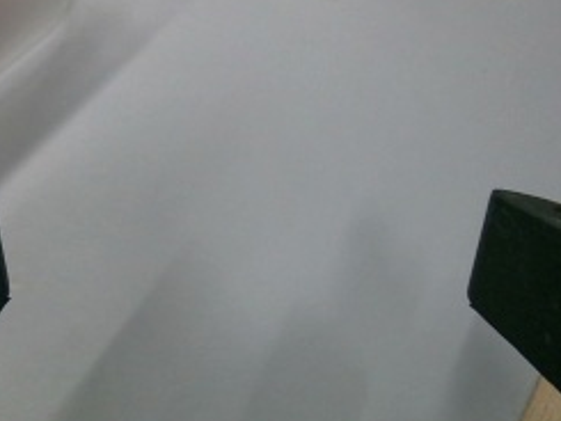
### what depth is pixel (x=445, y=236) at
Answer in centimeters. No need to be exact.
That's 15 cm.

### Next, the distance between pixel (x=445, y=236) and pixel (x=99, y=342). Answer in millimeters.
Roughly 99 mm in a straight line.

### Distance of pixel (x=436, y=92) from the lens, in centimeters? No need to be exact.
I'd estimate 18 cm.

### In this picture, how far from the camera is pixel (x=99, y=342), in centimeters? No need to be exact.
The camera is 12 cm from pixel (x=99, y=342).

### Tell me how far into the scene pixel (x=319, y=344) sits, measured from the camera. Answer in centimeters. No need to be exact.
The camera is 13 cm from pixel (x=319, y=344).

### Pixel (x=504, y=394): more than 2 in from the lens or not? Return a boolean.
True

